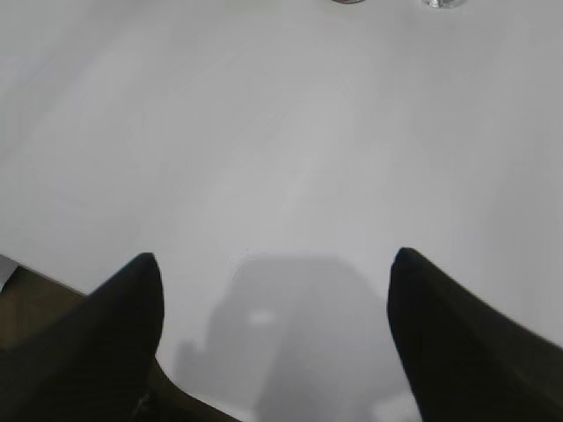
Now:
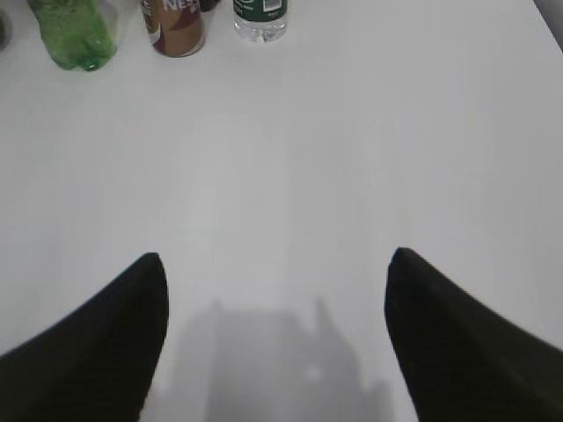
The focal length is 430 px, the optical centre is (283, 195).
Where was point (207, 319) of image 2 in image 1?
[296, 285]
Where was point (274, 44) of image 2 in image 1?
[451, 12]
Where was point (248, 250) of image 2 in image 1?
[355, 230]
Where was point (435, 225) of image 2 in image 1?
out of view
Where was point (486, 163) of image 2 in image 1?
out of view
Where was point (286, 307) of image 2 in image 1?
[378, 303]
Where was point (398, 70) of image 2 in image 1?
out of view
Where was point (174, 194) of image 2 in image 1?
[298, 149]
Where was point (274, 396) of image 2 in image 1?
[341, 387]
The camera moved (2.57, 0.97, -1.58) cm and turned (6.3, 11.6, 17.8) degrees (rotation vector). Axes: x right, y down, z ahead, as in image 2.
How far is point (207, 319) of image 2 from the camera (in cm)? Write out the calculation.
In image 1: (296, 285)
Lens distortion: small
With the camera's turn undone = (296, 285) rotated by (-6.3, -11.6, -17.8) degrees = (244, 341)
Shift in x = 244 − 207 = 37 px
Pixels from centre = 244 − 283 = -39 px
Depth = (focal length × move right − pixels from centre × move ahead) ÷ shift = (430 × 2.57 − (-39) × (-1.58)) ÷ 37 = (1105.1 − 61.62) ÷ 37 = 1043.48 ÷ 37 = 28.2 cm
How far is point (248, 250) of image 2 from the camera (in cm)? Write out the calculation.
In image 1: (355, 230)
Lens distortion: small
With the camera's turn undone = (355, 230) rotated by (-6.3, -11.6, -17.8) degrees = (283, 266)
Shift in x = 283 − 248 = 35 px
Pixels from centre = 283 − 283 = 0 px
Depth = (focal length × move right − pixels from centre × move ahead) ÷ shift = (430 × 2.57 − 0 × (-1.58)) ÷ 35 = (1105.1 − 0) ÷ 35 = 1105.1 ÷ 35 = 31.6 cm
